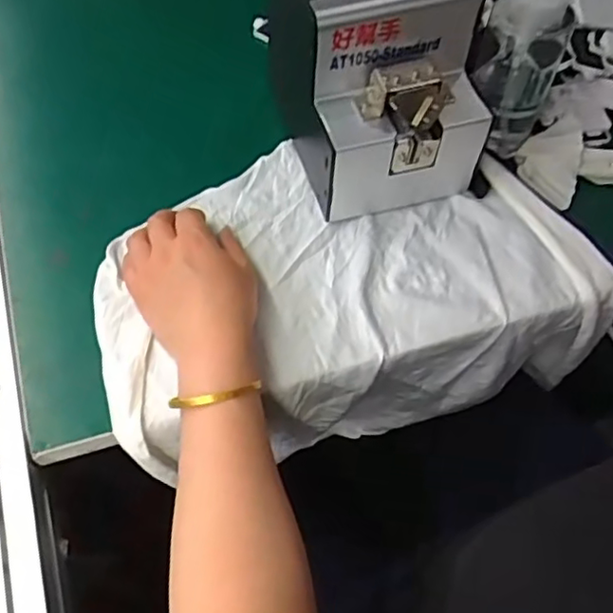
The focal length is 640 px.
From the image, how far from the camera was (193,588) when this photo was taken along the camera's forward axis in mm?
324

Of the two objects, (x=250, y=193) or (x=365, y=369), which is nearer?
(x=365, y=369)

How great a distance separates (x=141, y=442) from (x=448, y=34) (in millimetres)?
371

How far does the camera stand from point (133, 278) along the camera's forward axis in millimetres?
480

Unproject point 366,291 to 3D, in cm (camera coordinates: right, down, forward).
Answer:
(4.6, -1.0, 51.0)

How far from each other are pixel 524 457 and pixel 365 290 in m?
0.59

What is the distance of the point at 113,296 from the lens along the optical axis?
1.583ft

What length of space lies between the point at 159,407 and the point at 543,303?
11.74 inches

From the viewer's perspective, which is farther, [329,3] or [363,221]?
[363,221]

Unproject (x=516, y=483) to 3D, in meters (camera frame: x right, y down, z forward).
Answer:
(0.309, 0.265, 0.958)

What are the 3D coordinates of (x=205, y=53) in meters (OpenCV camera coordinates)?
(-0.118, -0.286, 0.757)

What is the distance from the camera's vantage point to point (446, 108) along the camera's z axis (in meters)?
0.51

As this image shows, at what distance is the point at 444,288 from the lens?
1.675 ft

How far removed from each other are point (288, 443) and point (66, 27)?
0.59 metres

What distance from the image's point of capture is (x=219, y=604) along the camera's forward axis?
314mm

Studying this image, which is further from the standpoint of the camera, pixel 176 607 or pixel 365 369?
pixel 365 369

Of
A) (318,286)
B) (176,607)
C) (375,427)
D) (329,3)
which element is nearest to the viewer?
(176,607)

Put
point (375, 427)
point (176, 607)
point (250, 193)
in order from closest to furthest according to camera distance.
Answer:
point (176, 607) < point (250, 193) < point (375, 427)

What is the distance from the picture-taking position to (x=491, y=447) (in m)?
0.97

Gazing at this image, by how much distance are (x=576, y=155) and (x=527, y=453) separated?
1.753 feet

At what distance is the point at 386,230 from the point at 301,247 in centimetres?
7.2

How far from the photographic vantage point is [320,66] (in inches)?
19.17

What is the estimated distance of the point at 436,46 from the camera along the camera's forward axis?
509 mm
